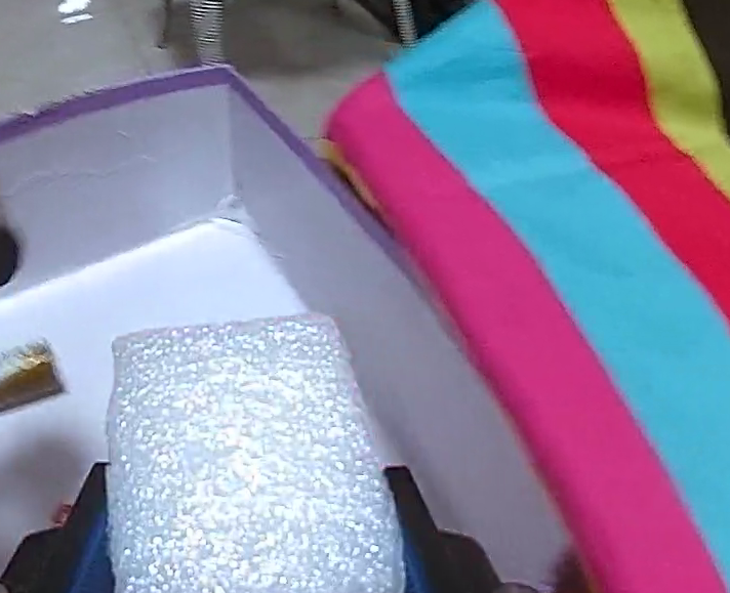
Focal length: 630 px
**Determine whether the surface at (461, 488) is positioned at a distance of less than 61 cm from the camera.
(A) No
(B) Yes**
(B)

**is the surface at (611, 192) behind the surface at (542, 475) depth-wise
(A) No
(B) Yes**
(B)

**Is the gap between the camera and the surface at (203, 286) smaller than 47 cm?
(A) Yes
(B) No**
(A)

